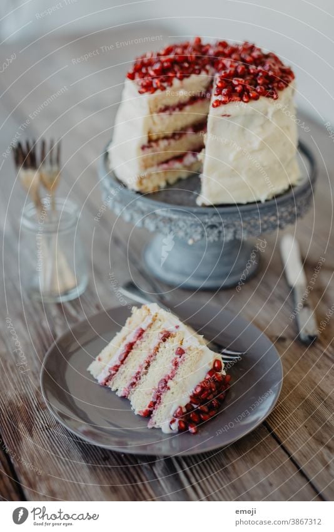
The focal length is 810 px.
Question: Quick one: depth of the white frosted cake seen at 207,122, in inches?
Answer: 31.9in.

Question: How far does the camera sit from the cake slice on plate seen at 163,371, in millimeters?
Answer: That's 700mm.

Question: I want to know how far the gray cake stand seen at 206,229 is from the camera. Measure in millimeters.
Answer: Maybe 797mm.

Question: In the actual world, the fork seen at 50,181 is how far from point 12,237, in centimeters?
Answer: About 11.1cm, straight-line.

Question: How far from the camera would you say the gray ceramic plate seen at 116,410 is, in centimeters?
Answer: 68.6cm or so.

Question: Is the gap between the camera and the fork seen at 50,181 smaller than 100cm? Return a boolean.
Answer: True

